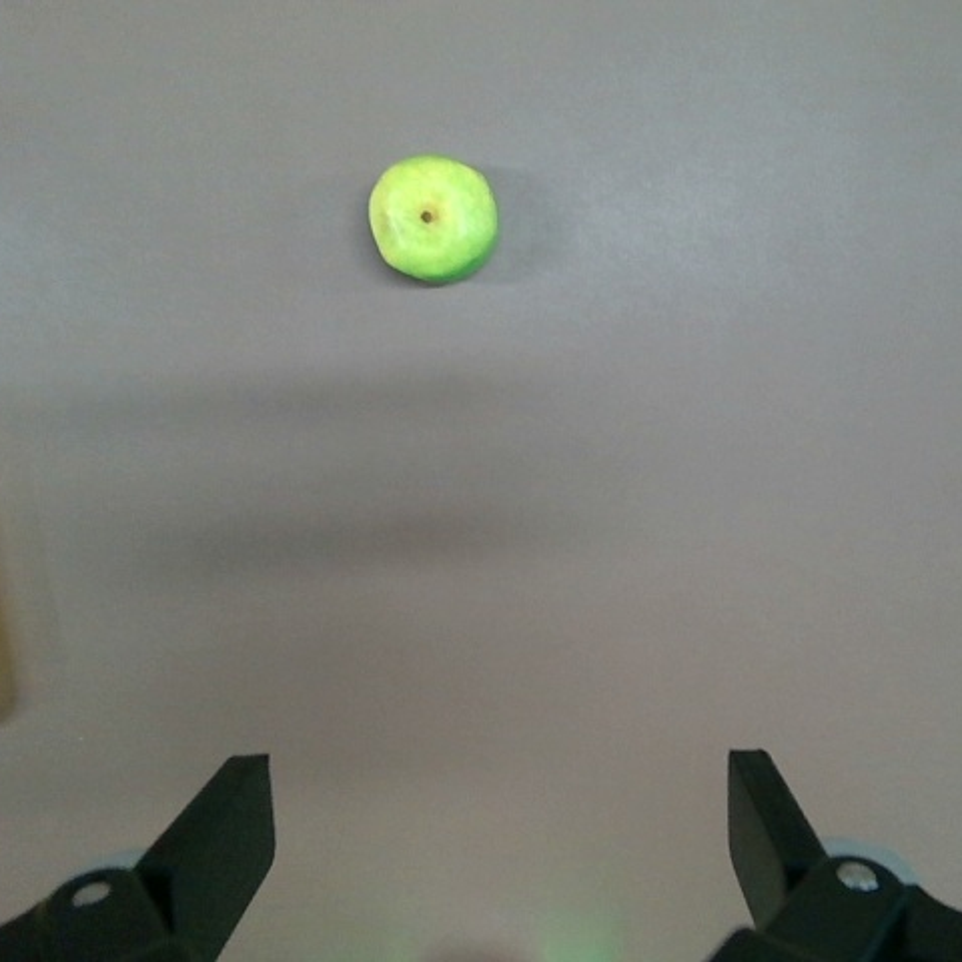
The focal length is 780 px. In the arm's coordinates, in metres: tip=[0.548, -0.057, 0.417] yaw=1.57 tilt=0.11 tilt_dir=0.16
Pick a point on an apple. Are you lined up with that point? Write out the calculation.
Apple: at (435, 217)
Where the gripper would land: (520, 436)
Offset right in the image ≈ -0.049 m
Offset up in the image ≈ 0.147 m
Image right, in the arm's axes = (cos(yaw), sin(yaw)) = (cos(1.57), sin(1.57)) = (0.001, 1.000)
Image up, in the arm's axes = (-sin(yaw), cos(yaw)) = (-1.000, 0.001)
Move = offset right × image right + offset up × image up = -0.049 × (0.001, 1.000) + 0.147 × (-1.000, 0.001) = (-0.147, -0.049) m
Target = tip + move = (0.548, -0.057) + (-0.147, -0.049) = (0.401, -0.106) m
Distance to move = √((-0.147)² + (-0.049)²) = 0.155 m
Lined up (within 0.02 m)? 0.155 ≥ 0.02, so no
